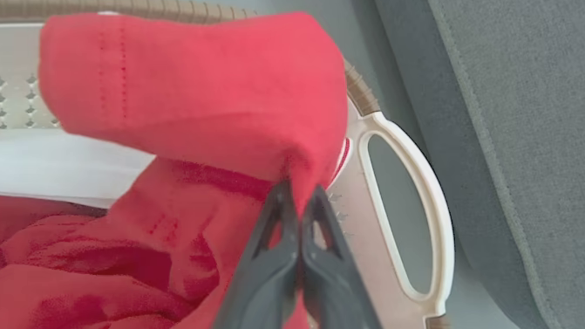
From the basket at (405,197) to the clothing at (198,83) it is 37.6 cm.
Of the two, the basket at (405,197) and the surface at (297,161), the farther is the basket at (405,197).
From the lens, the clothing at (198,83) is about 10.1 cm away.
The estimated depth of the surface at (488,196) from the camera is 34.8 cm.
The surface at (80,267) is at a depth of 19.9 cm.
The distance of the surface at (488,196) from the surface at (560,167) is about 6.2 cm.
